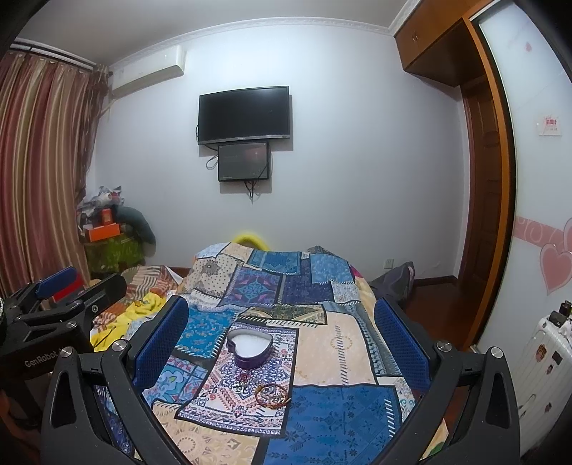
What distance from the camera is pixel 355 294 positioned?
820 mm

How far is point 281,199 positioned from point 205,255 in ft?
2.920

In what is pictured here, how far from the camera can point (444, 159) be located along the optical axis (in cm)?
150.2

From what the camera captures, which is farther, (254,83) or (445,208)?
(445,208)

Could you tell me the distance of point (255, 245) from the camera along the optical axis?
5.814 ft

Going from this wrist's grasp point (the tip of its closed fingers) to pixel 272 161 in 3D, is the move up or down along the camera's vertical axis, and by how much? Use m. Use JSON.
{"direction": "up", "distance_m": 0.614}

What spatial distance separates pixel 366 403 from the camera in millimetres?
276

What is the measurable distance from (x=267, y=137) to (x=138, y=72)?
150.1 centimetres

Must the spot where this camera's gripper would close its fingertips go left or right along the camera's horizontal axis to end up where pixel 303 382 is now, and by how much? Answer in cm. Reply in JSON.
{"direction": "right", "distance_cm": 4.5}

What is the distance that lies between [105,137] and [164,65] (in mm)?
996

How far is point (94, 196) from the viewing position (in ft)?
4.832

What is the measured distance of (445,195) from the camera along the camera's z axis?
5.180 ft

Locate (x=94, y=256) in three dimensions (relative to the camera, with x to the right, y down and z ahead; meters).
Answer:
(-1.576, 0.172, 1.400)

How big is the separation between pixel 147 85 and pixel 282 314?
2323 mm

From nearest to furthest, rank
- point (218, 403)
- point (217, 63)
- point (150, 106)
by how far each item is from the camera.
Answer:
point (218, 403) → point (217, 63) → point (150, 106)

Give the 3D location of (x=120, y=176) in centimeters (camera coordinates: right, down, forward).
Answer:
(-156.7, -59.1, 171.9)

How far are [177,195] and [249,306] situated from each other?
139.7 centimetres

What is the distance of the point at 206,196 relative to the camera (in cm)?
172.2

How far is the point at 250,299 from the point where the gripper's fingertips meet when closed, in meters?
0.681

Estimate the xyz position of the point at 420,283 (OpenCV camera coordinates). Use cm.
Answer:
(137.7, 45.8, 178.6)

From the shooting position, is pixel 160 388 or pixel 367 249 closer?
pixel 160 388

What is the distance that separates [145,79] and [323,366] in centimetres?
242.5

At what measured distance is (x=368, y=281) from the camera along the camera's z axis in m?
1.828

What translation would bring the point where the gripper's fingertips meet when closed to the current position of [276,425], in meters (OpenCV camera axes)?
(-0.004, 0.236, 0.104)

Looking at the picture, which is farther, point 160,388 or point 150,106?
point 150,106

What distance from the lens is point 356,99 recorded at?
1460 mm

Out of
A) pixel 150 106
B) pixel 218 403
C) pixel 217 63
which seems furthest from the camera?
pixel 150 106
